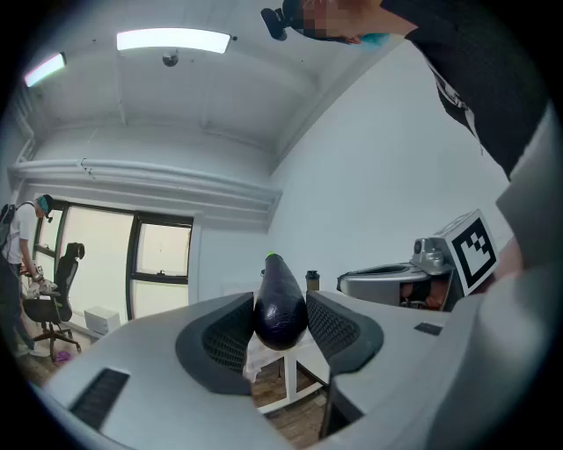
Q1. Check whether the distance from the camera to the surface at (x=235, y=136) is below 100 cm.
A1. No

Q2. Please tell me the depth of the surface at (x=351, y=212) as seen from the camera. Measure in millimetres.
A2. 799 mm

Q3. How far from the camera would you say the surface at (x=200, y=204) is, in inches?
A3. 62.5 in

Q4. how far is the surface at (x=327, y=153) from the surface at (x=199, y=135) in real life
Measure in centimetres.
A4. 194.9 cm

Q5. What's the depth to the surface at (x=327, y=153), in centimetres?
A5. 101.0 cm

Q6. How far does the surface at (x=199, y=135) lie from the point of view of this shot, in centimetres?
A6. 163.1 cm

